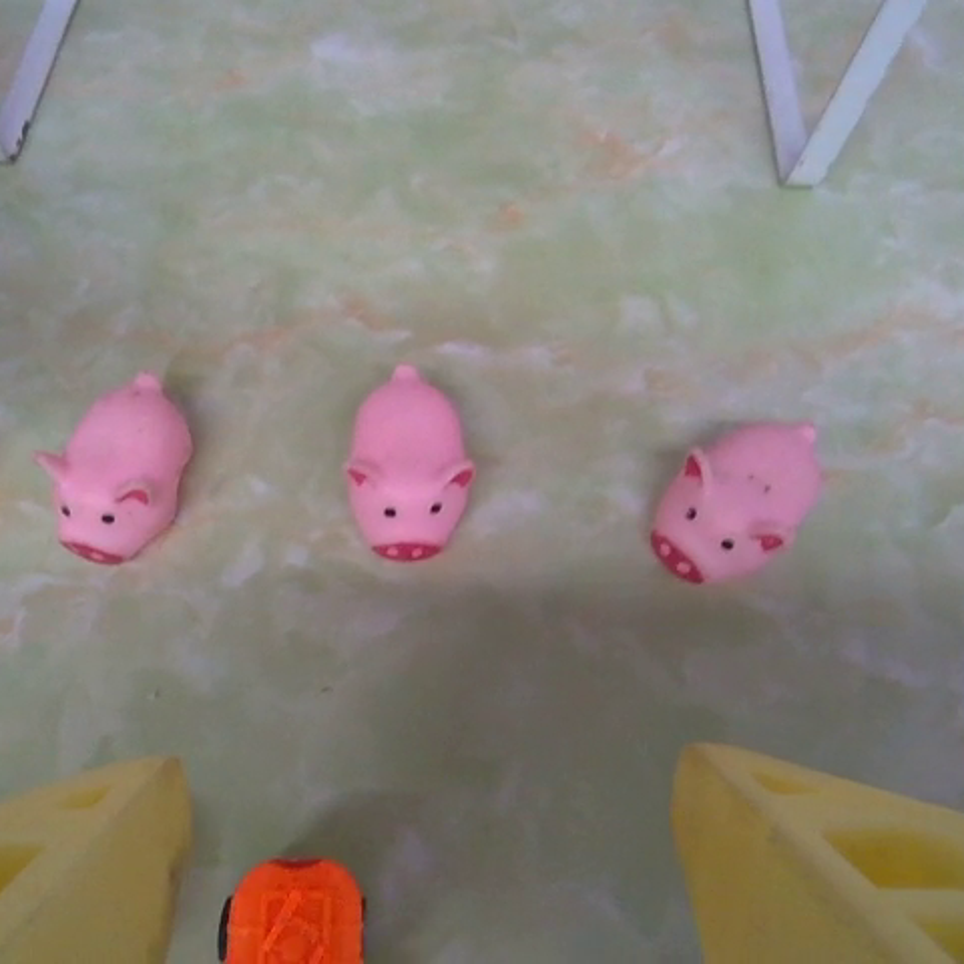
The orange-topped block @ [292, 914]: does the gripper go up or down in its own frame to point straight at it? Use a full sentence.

In the end effector's frame, pointing straight at the orange-topped block @ [292, 914] requires the gripper to move down.

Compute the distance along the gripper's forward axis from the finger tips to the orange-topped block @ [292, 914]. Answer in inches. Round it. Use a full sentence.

In the gripper's forward direction, the gap from the tips to the orange-topped block @ [292, 914] measures 1 in.

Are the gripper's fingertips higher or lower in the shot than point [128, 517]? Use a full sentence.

In the shot, the gripper's fingertips appear lower than point [128, 517].

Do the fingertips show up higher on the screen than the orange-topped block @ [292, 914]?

Yes.

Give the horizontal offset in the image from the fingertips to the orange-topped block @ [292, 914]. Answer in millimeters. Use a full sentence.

Laterally, the orange-topped block @ [292, 914] lies away from the gripper tips by 25 mm left.

